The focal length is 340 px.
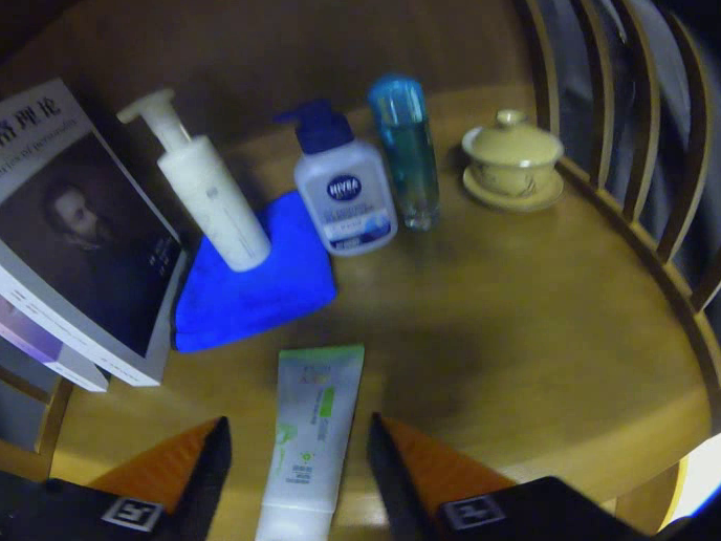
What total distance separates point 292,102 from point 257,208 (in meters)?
0.135

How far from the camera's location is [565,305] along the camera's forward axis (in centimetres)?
20.1

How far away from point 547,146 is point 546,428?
225 millimetres

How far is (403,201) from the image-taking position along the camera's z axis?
0.843ft

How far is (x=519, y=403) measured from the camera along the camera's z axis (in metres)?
0.167

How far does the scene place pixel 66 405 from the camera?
0.217 m

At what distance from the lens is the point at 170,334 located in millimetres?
251

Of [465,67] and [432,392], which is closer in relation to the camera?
[432,392]

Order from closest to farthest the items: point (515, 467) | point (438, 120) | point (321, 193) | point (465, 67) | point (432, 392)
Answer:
1. point (515, 467)
2. point (432, 392)
3. point (321, 193)
4. point (465, 67)
5. point (438, 120)

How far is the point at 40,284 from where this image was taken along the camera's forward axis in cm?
13.6

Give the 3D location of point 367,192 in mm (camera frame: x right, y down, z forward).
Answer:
(6, -60, 224)

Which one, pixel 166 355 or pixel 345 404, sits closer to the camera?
pixel 345 404

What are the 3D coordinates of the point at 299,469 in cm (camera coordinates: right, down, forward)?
(-3.0, 12.9, 16.2)

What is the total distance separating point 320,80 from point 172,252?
22.6 centimetres

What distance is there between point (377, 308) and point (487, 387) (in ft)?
0.317

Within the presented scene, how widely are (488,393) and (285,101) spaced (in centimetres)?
30.0

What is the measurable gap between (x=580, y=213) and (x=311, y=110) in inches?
9.30

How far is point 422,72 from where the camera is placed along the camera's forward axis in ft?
0.838

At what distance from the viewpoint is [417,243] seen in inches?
10.68

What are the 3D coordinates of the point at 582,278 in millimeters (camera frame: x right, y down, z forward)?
(162, 4, 211)

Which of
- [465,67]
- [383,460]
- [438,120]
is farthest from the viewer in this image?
[438,120]

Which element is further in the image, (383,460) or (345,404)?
(345,404)

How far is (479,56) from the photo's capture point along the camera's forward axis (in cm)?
24.0
